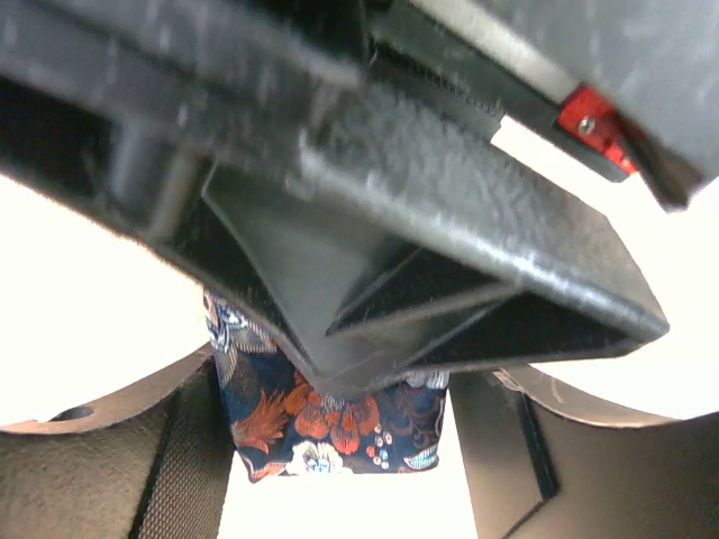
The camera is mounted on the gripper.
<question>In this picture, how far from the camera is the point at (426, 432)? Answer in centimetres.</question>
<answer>11</answer>
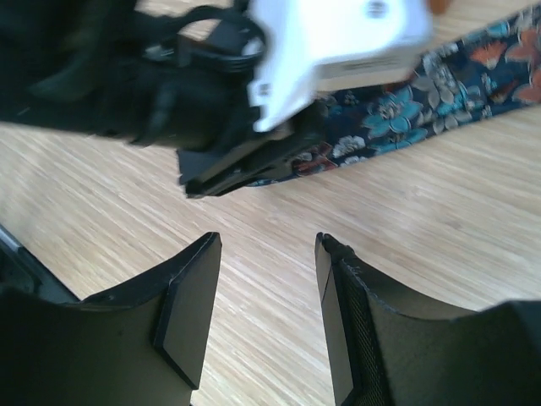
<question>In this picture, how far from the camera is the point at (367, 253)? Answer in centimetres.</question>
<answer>25</answer>
